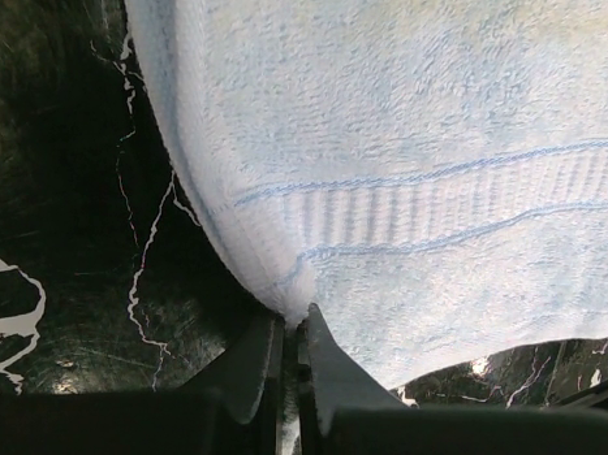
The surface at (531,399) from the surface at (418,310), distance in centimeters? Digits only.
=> 11.2
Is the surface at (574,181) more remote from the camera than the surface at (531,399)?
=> Nope
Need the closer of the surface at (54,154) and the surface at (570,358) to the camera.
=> surface at (54,154)
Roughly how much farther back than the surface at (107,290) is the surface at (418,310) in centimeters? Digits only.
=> 4.3
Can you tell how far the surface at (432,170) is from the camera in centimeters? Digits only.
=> 14.8
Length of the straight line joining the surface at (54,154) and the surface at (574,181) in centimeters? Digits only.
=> 16.1
